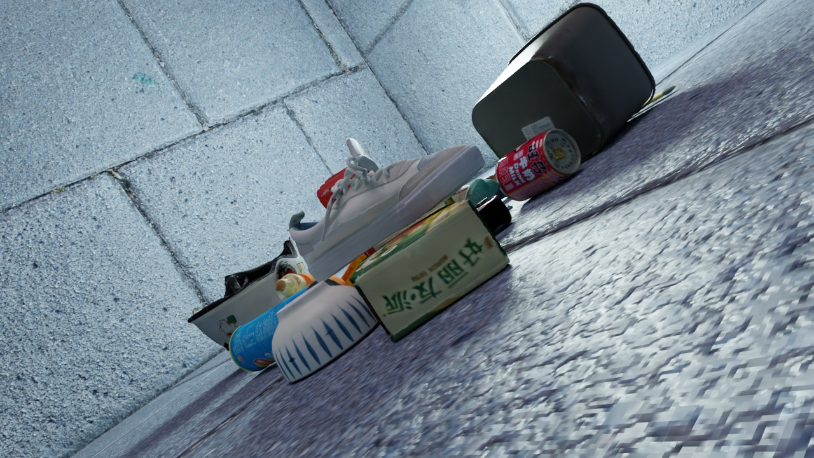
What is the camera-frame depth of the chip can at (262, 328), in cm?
77.8
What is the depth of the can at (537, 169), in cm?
74.0
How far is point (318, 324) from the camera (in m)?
0.561
